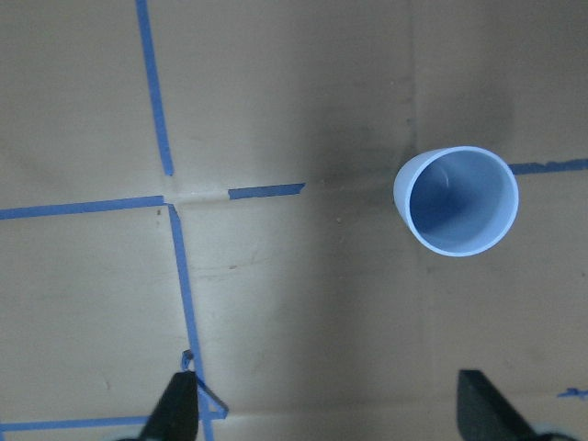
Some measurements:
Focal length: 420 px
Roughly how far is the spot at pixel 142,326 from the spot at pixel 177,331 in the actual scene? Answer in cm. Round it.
4 centimetres

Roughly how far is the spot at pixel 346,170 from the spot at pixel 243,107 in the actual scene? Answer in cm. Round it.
11 centimetres

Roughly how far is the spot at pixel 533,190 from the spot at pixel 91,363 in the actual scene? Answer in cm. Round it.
48 centimetres

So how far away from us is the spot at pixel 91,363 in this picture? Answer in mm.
454 millimetres

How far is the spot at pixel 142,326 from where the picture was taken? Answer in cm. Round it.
44 centimetres

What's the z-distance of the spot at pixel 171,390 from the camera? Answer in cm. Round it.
13 centimetres

